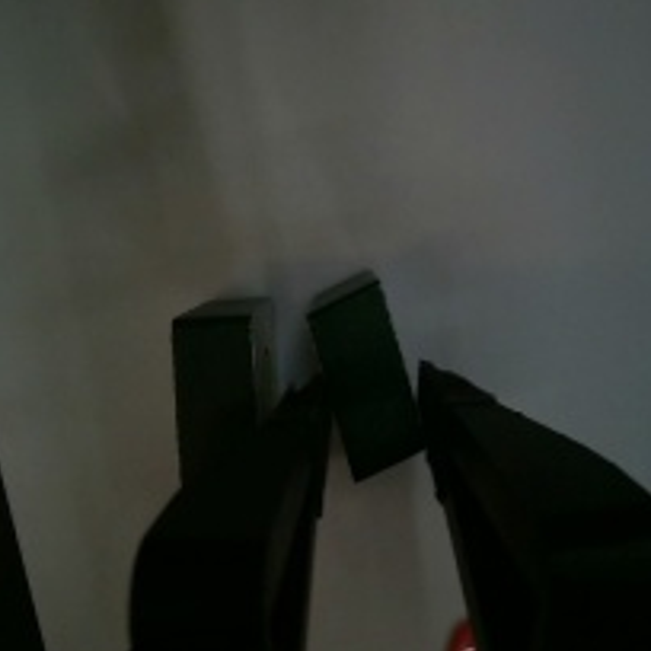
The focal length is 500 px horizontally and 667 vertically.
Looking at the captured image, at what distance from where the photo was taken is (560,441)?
9.2 cm

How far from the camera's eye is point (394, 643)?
0.182m

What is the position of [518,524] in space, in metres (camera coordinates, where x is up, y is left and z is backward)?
(-0.024, -0.031, -0.078)

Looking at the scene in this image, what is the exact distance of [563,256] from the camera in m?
0.163

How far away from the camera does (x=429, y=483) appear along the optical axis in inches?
6.86

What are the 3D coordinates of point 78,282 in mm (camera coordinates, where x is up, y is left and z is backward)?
(11, 83, -172)

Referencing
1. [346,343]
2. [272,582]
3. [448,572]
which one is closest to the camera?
[272,582]

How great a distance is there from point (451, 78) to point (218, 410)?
0.347ft

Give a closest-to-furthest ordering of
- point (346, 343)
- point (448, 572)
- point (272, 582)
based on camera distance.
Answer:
point (272, 582), point (346, 343), point (448, 572)

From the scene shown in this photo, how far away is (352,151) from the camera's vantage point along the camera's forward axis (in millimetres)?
163

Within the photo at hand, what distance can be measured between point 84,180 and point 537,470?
15.3 cm

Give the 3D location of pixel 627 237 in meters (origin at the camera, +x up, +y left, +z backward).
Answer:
(0.022, -0.101, -0.162)

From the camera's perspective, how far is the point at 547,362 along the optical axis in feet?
0.551

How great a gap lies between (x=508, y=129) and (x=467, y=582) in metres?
0.108

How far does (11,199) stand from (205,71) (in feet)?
0.238

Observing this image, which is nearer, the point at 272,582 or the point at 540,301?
the point at 272,582

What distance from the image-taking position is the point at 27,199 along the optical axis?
16.9 centimetres

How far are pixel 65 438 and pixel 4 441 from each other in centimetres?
2.1

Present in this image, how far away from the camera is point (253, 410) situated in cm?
13.5

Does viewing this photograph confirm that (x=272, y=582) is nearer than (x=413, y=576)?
Yes

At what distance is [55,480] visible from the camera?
0.180 meters
